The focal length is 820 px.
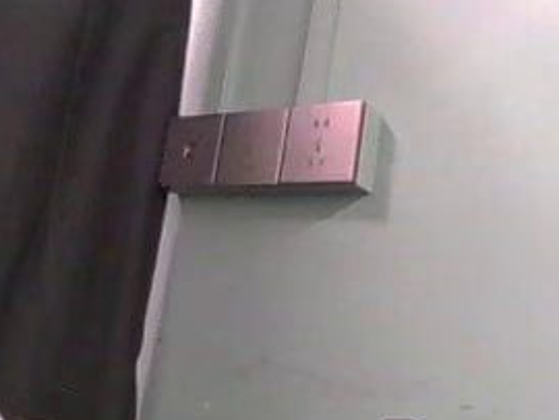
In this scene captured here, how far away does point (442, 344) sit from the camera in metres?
0.76

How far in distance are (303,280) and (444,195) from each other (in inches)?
6.56

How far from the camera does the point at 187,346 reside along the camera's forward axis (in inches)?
35.95

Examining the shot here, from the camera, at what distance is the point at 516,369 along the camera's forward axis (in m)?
0.72

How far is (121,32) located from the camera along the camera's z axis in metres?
0.95

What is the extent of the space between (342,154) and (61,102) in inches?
12.98

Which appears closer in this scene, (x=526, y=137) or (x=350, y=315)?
(x=526, y=137)

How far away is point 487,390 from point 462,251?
4.77 inches

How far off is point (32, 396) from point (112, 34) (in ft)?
1.40

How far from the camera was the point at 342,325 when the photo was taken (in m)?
0.81

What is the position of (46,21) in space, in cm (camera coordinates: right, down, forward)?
(-26.6, -21.5, 89.6)

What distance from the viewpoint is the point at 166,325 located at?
3.077 feet

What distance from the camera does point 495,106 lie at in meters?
0.78

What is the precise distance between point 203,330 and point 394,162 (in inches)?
10.89

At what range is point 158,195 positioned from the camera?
0.95 meters

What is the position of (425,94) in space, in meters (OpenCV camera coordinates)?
(0.141, -0.115, 0.826)

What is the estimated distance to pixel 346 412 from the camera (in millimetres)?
789

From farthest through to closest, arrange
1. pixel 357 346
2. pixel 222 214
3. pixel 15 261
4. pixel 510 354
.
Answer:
pixel 222 214 → pixel 15 261 → pixel 357 346 → pixel 510 354

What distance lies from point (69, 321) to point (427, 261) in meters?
0.39

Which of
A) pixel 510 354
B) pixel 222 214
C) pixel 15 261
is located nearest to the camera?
pixel 510 354

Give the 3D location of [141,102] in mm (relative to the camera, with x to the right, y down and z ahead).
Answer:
(-164, -128, 956)

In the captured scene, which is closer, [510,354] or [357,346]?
[510,354]
